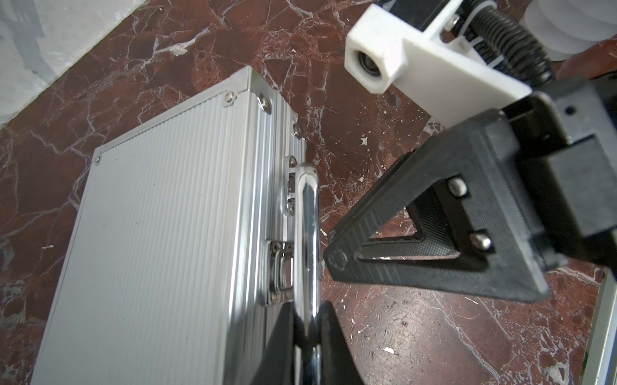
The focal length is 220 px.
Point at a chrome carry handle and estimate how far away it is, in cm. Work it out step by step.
Position in the image: (307, 258)
Edge pixels: (293, 274), (321, 274)
Size in the image = 321 - 293 = 28 px
Real size ≈ 1.1 cm
Depth = focal length · real size / size in the image = 220 · 1.1 / 28 = 8.6 cm
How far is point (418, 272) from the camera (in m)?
0.094
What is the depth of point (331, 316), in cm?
8.2
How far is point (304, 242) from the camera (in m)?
0.083
